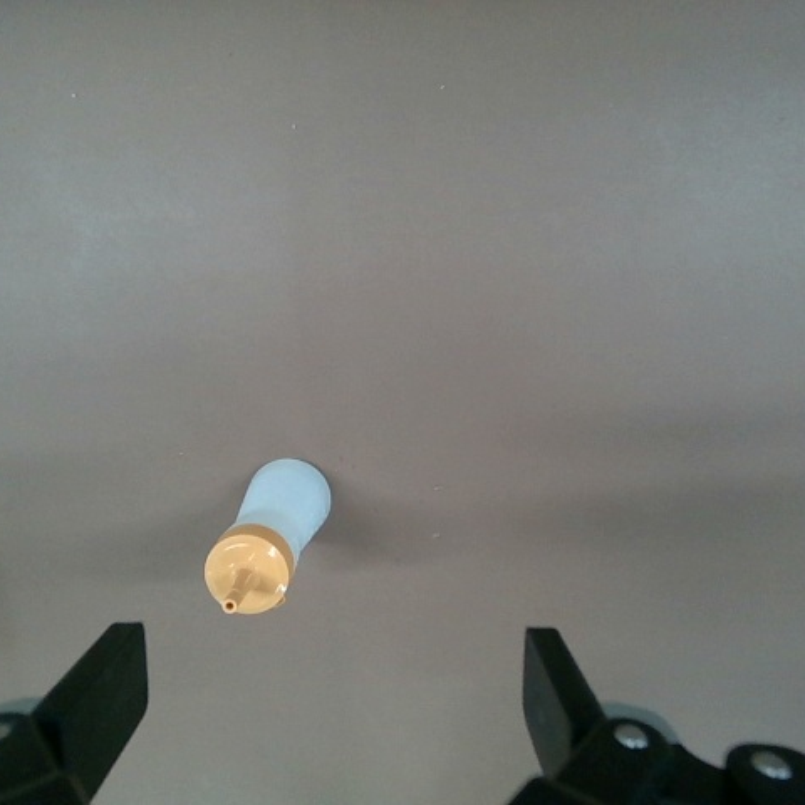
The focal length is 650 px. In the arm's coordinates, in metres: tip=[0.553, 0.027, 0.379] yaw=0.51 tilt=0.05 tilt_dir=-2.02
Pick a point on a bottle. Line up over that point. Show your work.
Bottle: at (250, 566)
Where the gripper would land: (383, 411)
Gap right in the image ≈ -0.077 m
Gap up in the image ≈ -0.069 m
Image right, in the arm's axes = (cos(yaw), sin(yaw)) = (cos(0.51), sin(0.51)) = (0.873, 0.488)
Image up, in the arm's axes = (-sin(yaw), cos(yaw)) = (-0.488, 0.873)
Move = gap right * image right + gap up * image up = -0.077 * (0.873, 0.488) + (-0.069) * (-0.488, 0.873) = (-0.034, -0.098) m
Goal = tip + move = (0.553, 0.027) + (-0.034, -0.098) = (0.519, -0.071) m
Length of the move = sqrt((-0.034)^2 + (-0.098)^2) = 0.104 m
Lined up before moving (within 0.02 m)? 0.104 >= 0.02, so no
